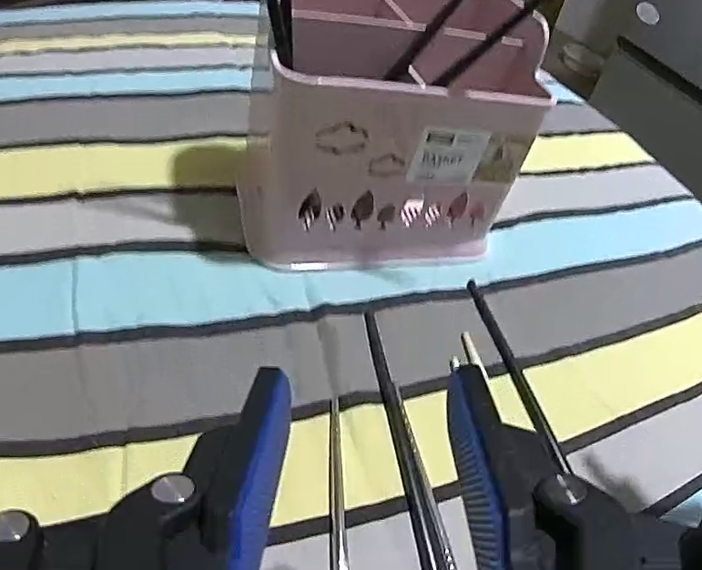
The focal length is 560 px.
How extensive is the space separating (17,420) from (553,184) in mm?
382

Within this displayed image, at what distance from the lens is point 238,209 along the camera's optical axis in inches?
12.52

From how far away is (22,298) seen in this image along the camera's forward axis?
240mm

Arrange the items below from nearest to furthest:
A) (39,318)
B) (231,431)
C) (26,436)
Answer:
(231,431) < (26,436) < (39,318)

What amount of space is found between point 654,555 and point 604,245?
331mm

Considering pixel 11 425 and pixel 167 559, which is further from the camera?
pixel 11 425

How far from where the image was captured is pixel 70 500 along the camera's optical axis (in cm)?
18.7

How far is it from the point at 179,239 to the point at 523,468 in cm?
24.2

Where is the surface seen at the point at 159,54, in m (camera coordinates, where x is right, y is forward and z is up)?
(-0.165, 0.430, 0.194)

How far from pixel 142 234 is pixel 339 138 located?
120 millimetres

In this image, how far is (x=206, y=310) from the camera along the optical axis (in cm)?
26.4

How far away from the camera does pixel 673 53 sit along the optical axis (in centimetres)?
103.6

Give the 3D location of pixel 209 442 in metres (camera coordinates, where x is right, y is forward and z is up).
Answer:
(-0.025, 0.096, -0.029)

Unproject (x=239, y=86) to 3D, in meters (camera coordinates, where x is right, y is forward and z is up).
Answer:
(-0.087, 0.404, 0.151)

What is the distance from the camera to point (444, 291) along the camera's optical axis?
1.009 feet

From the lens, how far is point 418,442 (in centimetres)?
24.1

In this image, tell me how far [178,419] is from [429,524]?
0.367 ft

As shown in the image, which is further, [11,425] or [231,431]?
[11,425]

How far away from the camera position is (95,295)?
0.829 feet

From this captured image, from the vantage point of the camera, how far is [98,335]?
0.786 ft

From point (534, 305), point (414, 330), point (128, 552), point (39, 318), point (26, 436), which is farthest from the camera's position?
point (534, 305)

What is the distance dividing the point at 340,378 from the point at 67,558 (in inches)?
7.50

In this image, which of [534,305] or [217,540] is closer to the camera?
[217,540]
